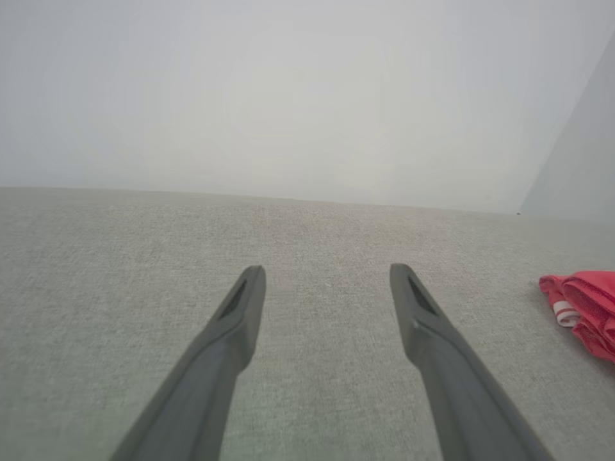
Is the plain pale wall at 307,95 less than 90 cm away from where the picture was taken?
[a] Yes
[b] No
[a]
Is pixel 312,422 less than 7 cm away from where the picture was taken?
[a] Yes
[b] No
[b]
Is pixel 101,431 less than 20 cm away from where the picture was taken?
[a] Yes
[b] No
[a]
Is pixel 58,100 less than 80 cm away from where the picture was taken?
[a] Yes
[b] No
[a]
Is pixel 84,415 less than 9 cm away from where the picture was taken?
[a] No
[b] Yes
[a]
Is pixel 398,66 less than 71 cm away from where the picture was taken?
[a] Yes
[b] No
[a]
